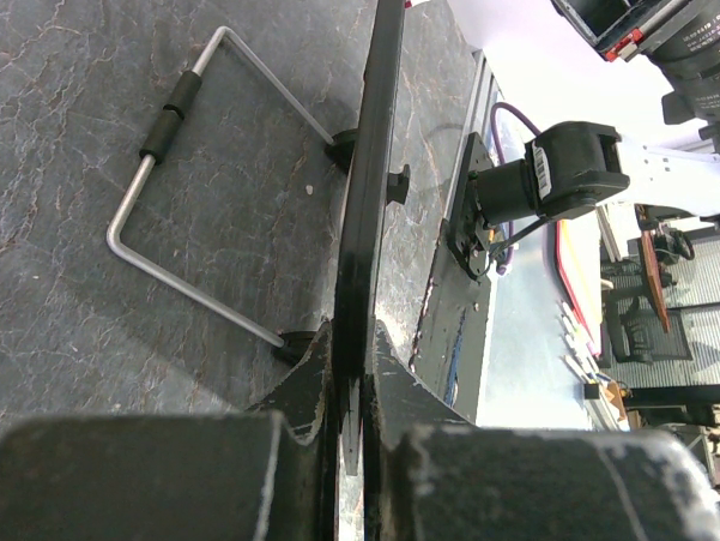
Q: what is distance of the spot at pixel (x=425, y=173) to the camera
Roughly is fine.
A: Roughly 457 mm
Q: How far is the spot at pixel (x=682, y=412) away from the spot at pixel (x=425, y=173)? Roughly is fine.
A: Roughly 3972 mm
Q: Which lies at a shorter distance from the camera: the spot at pixel (x=643, y=109) or the spot at pixel (x=628, y=142)?
A: The spot at pixel (x=628, y=142)
Q: ok so the spot at pixel (x=542, y=276) and the spot at pixel (x=515, y=271), which one is further away from the camera in this shot
A: The spot at pixel (x=542, y=276)
Q: Next: the spot at pixel (x=459, y=322) or the spot at pixel (x=682, y=412), which is closer to the camera?
A: The spot at pixel (x=459, y=322)
Q: How far would I have to move to get from the spot at pixel (x=515, y=271) to the spot at pixel (x=542, y=276) in a straight line? Roughly is fine.
A: Roughly 135 mm
Q: how far between the spot at pixel (x=643, y=109) and the spot at pixel (x=628, y=142)
Roughly is fine.
A: Roughly 380 mm
